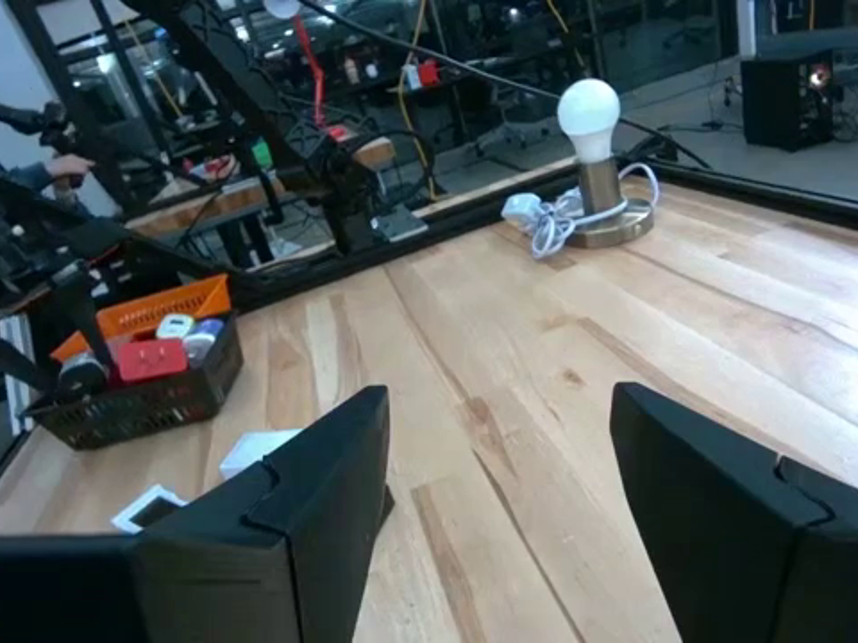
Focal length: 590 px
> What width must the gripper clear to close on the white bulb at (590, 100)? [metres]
0.056 metres
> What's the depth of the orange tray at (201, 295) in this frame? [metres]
0.632 metres
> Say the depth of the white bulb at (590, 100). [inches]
22.6 inches
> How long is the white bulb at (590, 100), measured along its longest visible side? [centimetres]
8.0 centimetres
